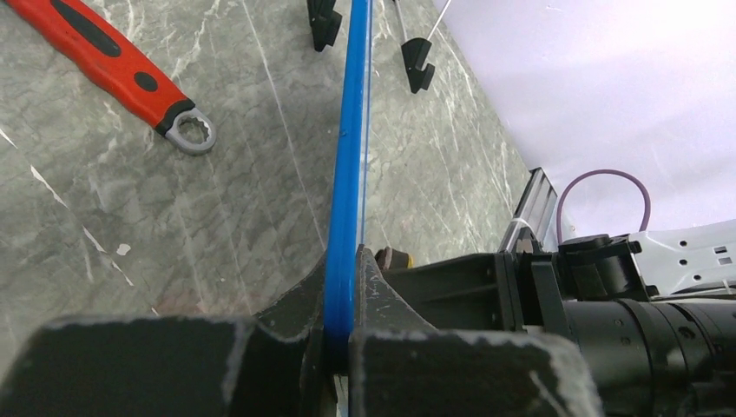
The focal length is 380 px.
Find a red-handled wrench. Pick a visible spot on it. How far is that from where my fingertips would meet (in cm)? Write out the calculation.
Where the fingertips would meet: pixel (351, 255), depth: about 14.9 cm
Red-handled wrench: pixel (113, 65), depth: about 22.7 cm
Ahead = object depth - fingertip depth = 22.7 - 14.9 = 7.8 cm
Right of the fingertips: about -14.9 cm
Down from the fingertips: about -10.6 cm
Total distance = sqrt(ahead^2 + right^2 + down^2) = sqrt(7.8^2 + (-14.9)^2 + (-10.6)^2) = 19.9 cm
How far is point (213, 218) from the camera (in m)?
0.256
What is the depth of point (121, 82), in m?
0.228
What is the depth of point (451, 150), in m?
0.506
